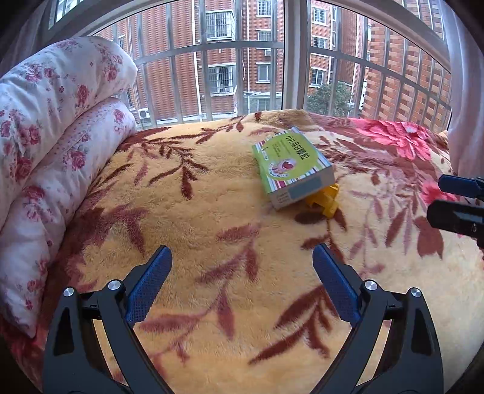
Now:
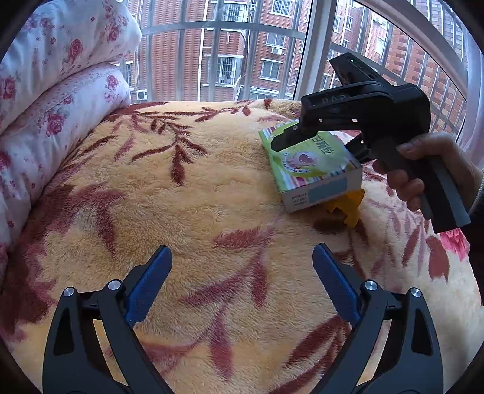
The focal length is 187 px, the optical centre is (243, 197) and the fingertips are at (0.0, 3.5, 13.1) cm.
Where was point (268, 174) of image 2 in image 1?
[259, 181]
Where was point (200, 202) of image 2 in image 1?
[205, 209]
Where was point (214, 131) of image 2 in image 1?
[213, 150]
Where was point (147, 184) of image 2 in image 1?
[164, 201]
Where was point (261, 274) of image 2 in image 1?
[253, 257]
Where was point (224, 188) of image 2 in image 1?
[223, 197]
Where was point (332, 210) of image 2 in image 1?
[311, 204]
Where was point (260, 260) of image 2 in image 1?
[251, 247]
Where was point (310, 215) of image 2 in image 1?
[292, 210]
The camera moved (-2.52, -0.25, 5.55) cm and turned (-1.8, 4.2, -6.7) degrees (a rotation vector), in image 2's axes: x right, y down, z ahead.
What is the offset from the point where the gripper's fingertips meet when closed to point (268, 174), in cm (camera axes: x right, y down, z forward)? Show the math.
Same point in image 1: (259, 181)
Lens distortion: small
Corrected for the turn = (259, 181) rotated by (1.8, -4.2, 6.7) degrees = (247, 176)
Parallax in x = 247 - 268 = -21 px
Pixels from centre = 247 - 243 = 4 px
Depth = (focal length · move right - pixels from centre · move ahead) / parallax = (187 · (-2.52) - 4 · 5.55) / (-21) = (-471.24 - 22.2) / (-21) = -493.44 / (-21) = 23.5 cm
Right of the camera = (x - centre x) · depth / focal length = (268 - 243) · 23.5 / 187 = 3.1 cm
Down from the camera = (y - centre y) · depth / focal length = (174 - 197) · 23.5 / 187 = -2.9 cm
From the fingertips = (right, down, depth) - fingertips = (3.1, -2.9, 23.5) - (0.0, 3.5, 13.1) = (3.1, -6.4, 10.4) cm
Between the fingers? no
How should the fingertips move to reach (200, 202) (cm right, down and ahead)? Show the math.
Same point in image 1: (205, 209)
Lens distortion: small
Corrected for the turn = (205, 209) rotated by (1.8, -4.2, 6.7) degrees = (190, 198)
Parallax in x = 190 - 200 = -10 px
Pixels from centre = 190 - 243 = -53 px
Depth = (focal length · move right - pixels from centre · move ahead) / parallax = (187 · (-2.52) - (-53) · 5.55) / (-10) = (-471.24 - (-294.15)) / (-10) = -177.09 / (-10) = 17.7 cm
Right of the camera = (x - centre x) · depth / focal length = (200 - 243) · 17.7 / 187 = -4.1 cm
Down from the camera = (y - centre y) · depth / focal length = (202 - 197) · 17.7 / 187 = 0.5 cm
From the fingertips = (right, down, depth) - fingertips = (-4.1, 0.5, 17.7) - (0.0, 3.5, 13.1) = (-4.1, -3.0, 4.6) cm
Between the fingers? no
